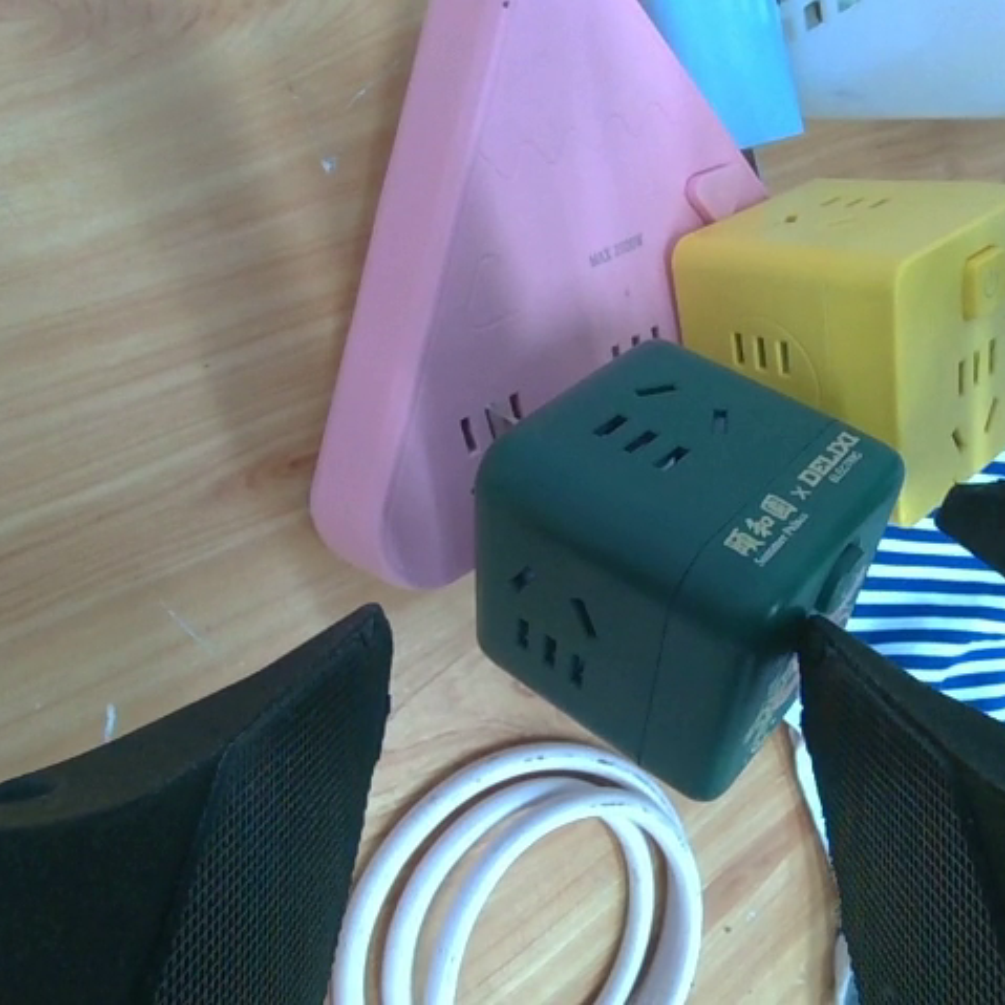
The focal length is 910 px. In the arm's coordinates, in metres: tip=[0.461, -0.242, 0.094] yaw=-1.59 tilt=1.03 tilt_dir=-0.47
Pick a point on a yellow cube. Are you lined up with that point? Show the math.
Yellow cube: at (859, 290)
Going straight down, the gripper lands at: (590, 623)
Gap right in the image ≈ 0.054 m
Gap up in the image ≈ 0.061 m
Image right, in the arm's axes = (cos(yaw), sin(yaw)) = (cos(-1.59), sin(-1.59)) = (-0.019, -1.000)
Image up, in the arm's axes = (-sin(yaw), cos(yaw)) = (1.000, -0.019)
Move = gap right · image right + gap up · image up = 0.054 · (-0.019, -1.000) + 0.061 · (1.000, -0.019) = (0.060, -0.055) m
Goal = tip + move = (0.461, -0.242) + (0.060, -0.055) = (0.521, -0.297) m
Length of the move = √(0.060² + (-0.055)²) = 0.081 m
Lined up (within 0.02 m)? 0.081 ≥ 0.02, so no
